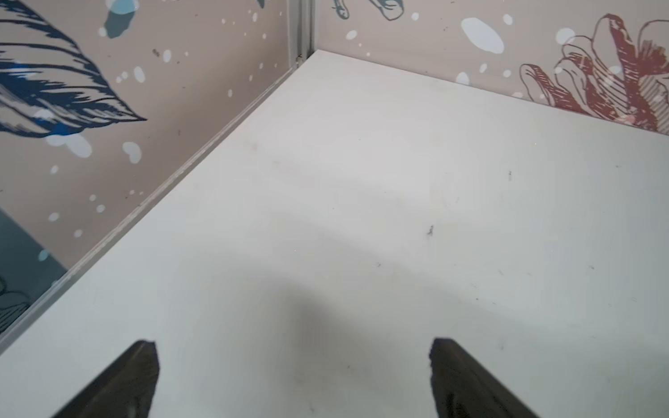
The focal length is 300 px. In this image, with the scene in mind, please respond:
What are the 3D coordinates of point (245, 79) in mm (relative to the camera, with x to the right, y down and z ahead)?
(-132, -177, 413)

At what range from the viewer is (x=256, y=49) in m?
0.41

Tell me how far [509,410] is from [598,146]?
402 millimetres

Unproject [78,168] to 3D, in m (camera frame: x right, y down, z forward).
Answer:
(-0.239, -0.035, 0.249)

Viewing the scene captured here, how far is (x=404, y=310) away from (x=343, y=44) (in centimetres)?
40.5

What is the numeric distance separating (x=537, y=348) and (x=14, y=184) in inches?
16.01

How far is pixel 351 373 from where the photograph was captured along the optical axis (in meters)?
0.21

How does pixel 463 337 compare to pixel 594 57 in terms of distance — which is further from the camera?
pixel 594 57

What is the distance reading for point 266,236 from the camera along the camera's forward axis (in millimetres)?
264

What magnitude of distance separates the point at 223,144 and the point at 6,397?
252mm

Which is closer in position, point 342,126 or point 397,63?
point 342,126

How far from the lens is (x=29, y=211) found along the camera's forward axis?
225 mm

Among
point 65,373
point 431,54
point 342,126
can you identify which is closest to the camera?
point 65,373

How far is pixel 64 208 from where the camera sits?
25.0 centimetres

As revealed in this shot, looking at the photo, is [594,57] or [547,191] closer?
[547,191]

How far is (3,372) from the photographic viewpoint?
18.6 cm

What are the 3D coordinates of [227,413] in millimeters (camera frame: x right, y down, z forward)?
(-67, 117, 189)

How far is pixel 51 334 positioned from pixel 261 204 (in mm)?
182

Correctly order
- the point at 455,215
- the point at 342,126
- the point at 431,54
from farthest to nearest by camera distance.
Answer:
the point at 431,54
the point at 342,126
the point at 455,215

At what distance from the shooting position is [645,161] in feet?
1.18

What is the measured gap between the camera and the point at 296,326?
0.22 meters

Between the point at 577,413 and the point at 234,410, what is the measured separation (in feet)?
0.68

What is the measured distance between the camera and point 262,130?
349 mm
